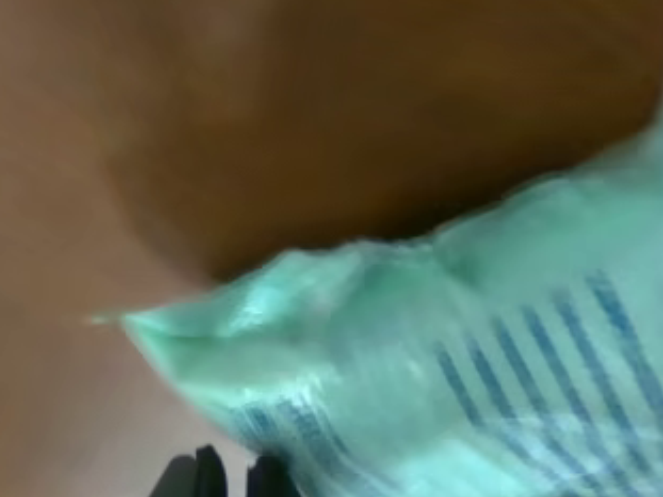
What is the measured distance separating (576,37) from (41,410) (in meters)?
0.10

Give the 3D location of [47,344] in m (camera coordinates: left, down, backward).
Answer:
(0.048, 0.016, -0.113)

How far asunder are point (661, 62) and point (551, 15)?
1.5 cm

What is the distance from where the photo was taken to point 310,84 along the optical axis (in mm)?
90

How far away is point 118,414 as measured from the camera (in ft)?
0.40

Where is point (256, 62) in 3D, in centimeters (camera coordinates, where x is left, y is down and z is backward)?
(1.0, -2.4, -8.8)

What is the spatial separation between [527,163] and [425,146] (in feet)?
0.05

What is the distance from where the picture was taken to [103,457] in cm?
12.8

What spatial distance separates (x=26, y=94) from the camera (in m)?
0.09

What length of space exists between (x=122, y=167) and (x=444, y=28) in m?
0.05

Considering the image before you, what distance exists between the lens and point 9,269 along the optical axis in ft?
0.34

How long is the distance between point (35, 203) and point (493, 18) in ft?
0.22

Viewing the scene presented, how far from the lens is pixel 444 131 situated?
0.308 ft

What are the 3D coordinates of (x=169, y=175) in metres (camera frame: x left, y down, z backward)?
(0.023, -0.010, -0.096)

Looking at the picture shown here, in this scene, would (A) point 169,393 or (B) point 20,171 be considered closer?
(B) point 20,171

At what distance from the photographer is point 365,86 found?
90mm

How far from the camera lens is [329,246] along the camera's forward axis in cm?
10.6

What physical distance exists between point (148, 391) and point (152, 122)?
51 mm

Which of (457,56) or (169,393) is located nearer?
(457,56)

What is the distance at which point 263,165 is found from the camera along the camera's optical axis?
0.10 metres
